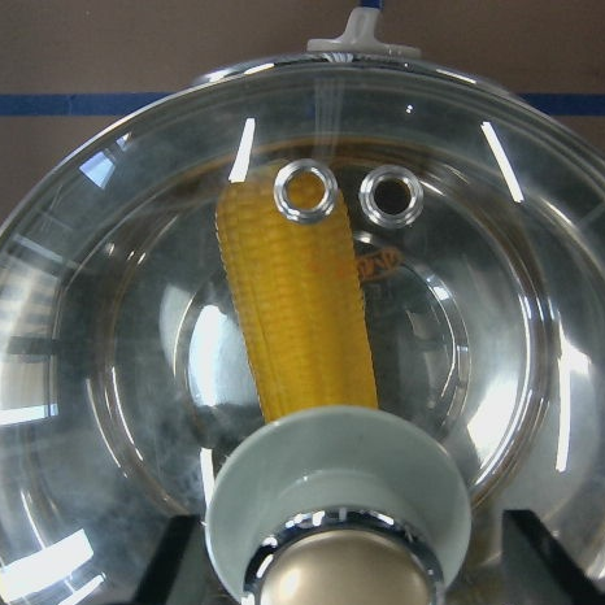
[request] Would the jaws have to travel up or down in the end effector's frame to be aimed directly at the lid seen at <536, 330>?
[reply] Up.
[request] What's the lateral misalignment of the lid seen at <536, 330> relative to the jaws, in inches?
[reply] Right by 3.2 inches.
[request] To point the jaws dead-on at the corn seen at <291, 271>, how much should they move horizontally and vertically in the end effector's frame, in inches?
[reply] Left by 0.7 inches, then up by 2.7 inches.
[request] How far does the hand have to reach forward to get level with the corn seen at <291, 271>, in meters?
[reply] ~0.057 meters.
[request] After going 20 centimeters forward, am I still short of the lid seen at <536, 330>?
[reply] No.
